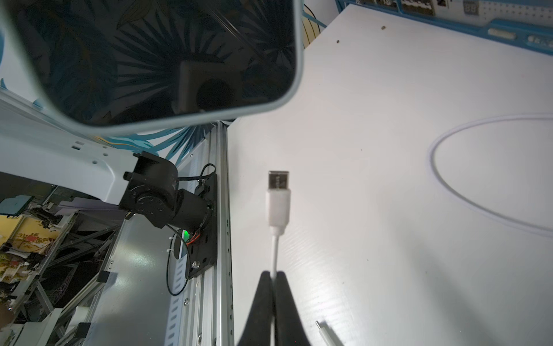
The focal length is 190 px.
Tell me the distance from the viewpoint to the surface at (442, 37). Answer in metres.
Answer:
Around 0.229 m.
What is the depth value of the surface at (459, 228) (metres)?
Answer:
Roughly 0.145 m.
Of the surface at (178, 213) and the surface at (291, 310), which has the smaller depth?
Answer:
Pretty sure it's the surface at (291, 310).
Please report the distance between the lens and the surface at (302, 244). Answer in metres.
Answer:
It's about 0.221 m away.
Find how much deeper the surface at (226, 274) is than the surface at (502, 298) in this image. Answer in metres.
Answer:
About 0.168 m.
